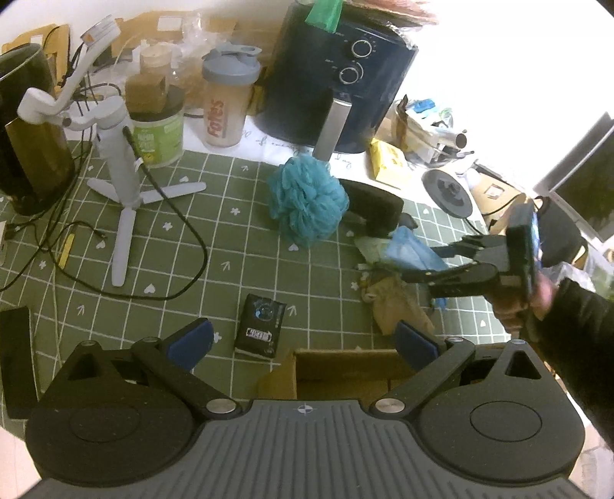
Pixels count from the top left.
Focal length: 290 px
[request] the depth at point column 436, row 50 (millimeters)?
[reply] 611
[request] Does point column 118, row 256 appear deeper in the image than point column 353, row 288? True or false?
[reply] false
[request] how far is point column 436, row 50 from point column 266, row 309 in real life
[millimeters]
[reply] 842
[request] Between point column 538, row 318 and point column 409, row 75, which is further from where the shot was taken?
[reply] point column 409, row 75
